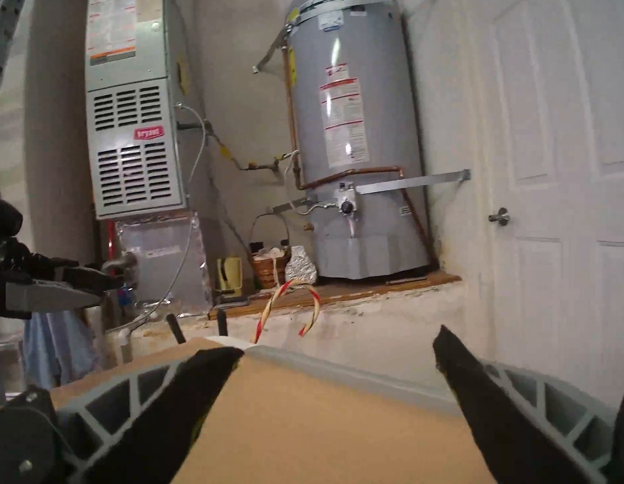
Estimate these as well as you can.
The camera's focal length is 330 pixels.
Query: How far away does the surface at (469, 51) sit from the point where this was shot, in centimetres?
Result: The camera is 122.4 cm from the surface at (469, 51).
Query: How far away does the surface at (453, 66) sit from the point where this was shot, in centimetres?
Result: The camera is 131.6 cm from the surface at (453, 66).
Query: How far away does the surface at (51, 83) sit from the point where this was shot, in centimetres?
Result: The camera is 133.4 cm from the surface at (51, 83).
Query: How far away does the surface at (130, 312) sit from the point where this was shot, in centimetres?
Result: The camera is 139.5 cm from the surface at (130, 312).
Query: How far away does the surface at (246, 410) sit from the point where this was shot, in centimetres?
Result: The camera is 26.9 cm from the surface at (246, 410).
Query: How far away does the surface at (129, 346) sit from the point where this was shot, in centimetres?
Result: The camera is 121.3 cm from the surface at (129, 346).
